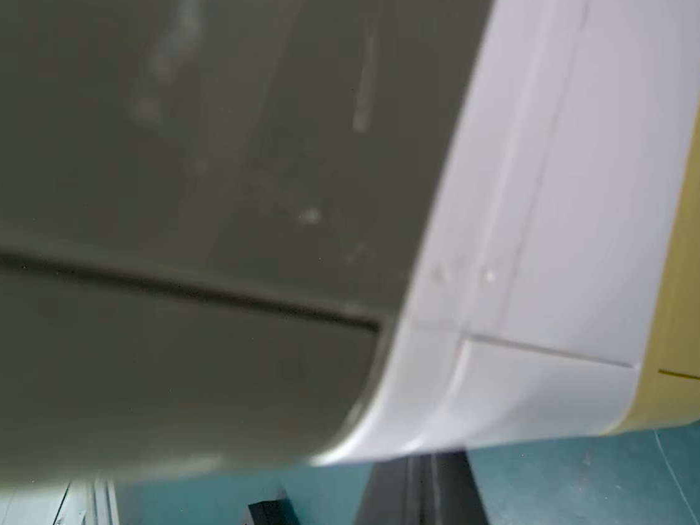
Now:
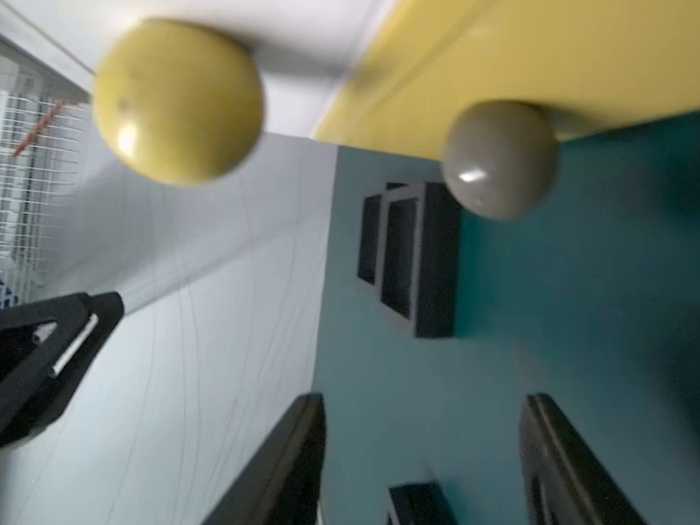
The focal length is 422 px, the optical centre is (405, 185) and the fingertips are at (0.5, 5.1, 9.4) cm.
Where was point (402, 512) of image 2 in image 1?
[256, 524]
